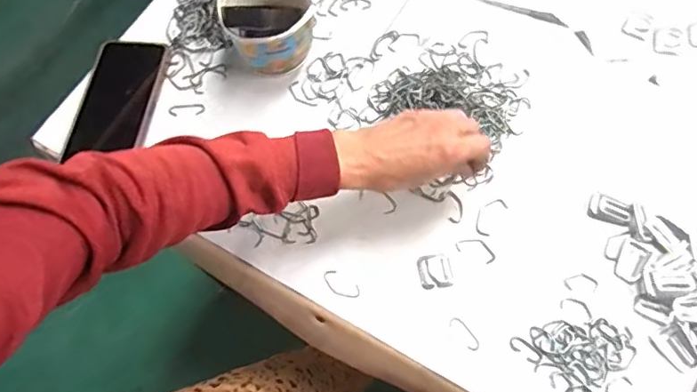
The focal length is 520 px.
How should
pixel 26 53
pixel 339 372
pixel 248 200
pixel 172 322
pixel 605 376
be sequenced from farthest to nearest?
1. pixel 26 53
2. pixel 172 322
3. pixel 339 372
4. pixel 605 376
5. pixel 248 200

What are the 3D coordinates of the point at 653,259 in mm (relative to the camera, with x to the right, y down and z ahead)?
(286, 59, 492)

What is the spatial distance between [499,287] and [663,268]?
152 millimetres

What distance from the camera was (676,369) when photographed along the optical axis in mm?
463

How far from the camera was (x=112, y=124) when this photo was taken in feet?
1.812

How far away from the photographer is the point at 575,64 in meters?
0.575

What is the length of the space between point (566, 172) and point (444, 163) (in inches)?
6.97

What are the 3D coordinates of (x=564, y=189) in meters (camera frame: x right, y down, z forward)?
(0.216, -0.006, 0.527)

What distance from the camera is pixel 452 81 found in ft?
1.791

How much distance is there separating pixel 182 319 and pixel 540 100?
99.5 cm

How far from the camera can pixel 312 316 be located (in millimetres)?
492

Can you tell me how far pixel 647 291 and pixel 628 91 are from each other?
0.218m

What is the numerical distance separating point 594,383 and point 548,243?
0.426ft

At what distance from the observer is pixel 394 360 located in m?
0.472

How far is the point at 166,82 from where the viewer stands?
0.571 m

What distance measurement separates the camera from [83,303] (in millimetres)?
1068

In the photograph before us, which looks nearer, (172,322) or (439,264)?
(439,264)

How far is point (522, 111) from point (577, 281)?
0.604 ft

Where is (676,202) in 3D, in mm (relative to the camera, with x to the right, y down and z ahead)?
(321, 6, 515)

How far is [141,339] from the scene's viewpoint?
1182mm

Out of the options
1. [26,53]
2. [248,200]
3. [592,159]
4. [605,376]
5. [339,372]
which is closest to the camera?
[248,200]

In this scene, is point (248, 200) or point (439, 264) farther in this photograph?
point (439, 264)

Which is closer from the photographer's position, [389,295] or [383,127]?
[383,127]
